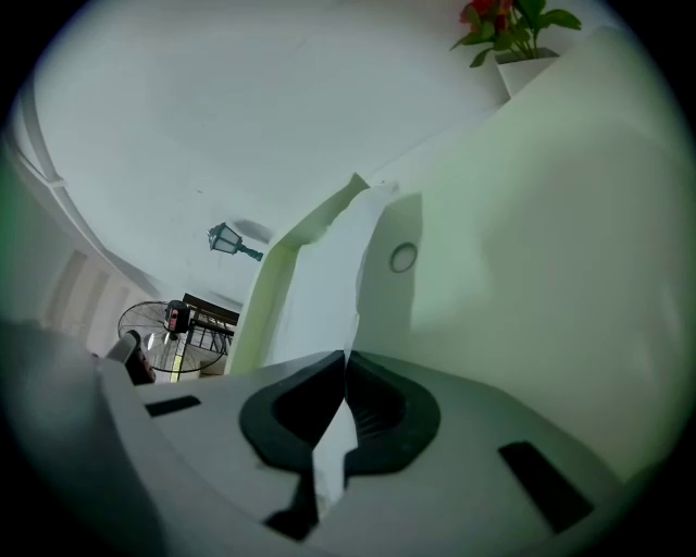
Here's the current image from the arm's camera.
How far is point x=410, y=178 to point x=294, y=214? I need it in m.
0.256 m.
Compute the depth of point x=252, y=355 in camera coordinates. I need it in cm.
22.0 cm.
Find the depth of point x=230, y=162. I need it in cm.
23.1 cm.
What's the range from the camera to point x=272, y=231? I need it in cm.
39.4 cm.
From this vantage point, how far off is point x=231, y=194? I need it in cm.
29.5 cm.
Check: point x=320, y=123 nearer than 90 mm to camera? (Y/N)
N.
